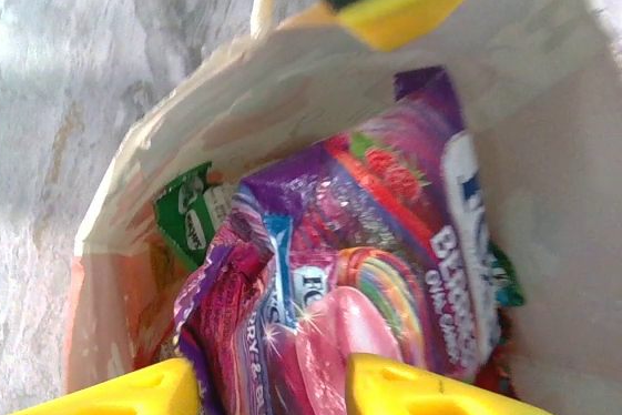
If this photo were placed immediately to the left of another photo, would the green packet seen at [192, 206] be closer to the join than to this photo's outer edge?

No.

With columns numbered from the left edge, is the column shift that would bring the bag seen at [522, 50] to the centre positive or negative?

Negative.

